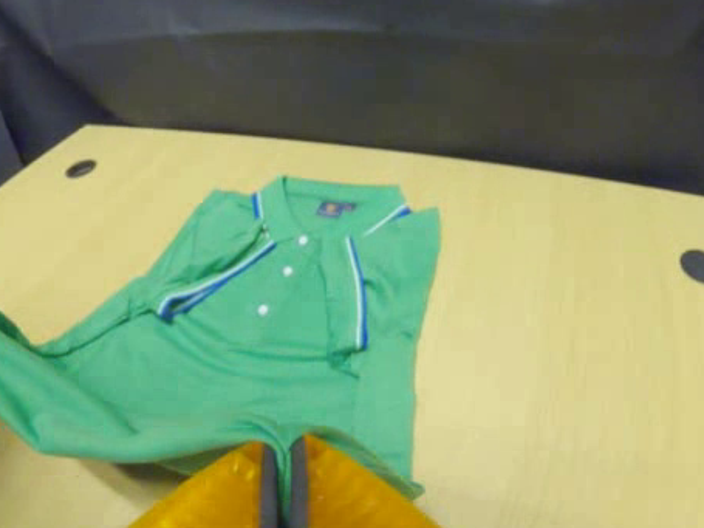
The actual distance between point (x=62, y=54) and point (x=653, y=33) is close to 90cm.
Point (x=438, y=273) lies at roughly 46cm from the camera.
From where the picture was taken, point (x=653, y=33) is about 41cm away.
The camera is separated from point (x=545, y=212) by 52cm.
The range offset of point (x=579, y=189) beyond point (x=649, y=33) is 14cm.
Taking depth into account, point (x=579, y=189) and point (x=438, y=273) are 24cm apart.
The range from the camera to point (x=62, y=163) is 70cm.
